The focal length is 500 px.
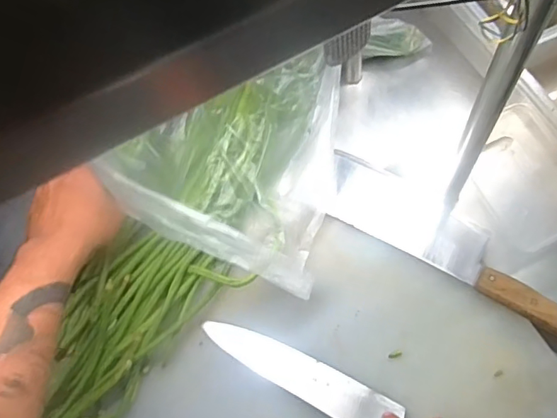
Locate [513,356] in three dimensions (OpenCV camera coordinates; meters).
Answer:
(0.256, 0.160, 0.512)

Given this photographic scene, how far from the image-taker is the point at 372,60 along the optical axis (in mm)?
704

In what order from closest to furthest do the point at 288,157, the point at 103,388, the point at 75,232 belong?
1. the point at 75,232
2. the point at 103,388
3. the point at 288,157

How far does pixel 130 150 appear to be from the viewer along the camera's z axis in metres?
0.611

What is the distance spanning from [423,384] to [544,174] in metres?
0.311

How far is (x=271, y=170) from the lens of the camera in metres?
0.618

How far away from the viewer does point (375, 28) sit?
0.667 metres

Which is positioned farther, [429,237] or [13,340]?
[429,237]

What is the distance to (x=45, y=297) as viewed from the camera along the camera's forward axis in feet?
1.505

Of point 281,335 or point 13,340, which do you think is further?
point 281,335

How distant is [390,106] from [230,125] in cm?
21.3

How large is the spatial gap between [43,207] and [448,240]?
16.69 inches

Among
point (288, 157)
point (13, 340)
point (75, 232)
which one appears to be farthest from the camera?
point (288, 157)

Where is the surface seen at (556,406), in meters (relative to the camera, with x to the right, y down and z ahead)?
(0.296, 0.210, 0.493)

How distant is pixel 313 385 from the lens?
56.6 centimetres

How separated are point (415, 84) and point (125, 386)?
0.506 meters

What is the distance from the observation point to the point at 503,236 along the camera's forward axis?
1.916 ft

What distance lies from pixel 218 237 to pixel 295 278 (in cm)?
9.0

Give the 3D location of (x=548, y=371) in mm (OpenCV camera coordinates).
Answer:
(294, 176, 505)

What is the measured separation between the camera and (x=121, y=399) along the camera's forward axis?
0.560m

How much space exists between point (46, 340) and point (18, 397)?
0.053 m

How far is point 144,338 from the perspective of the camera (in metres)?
0.559

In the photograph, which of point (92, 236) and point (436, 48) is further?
point (436, 48)
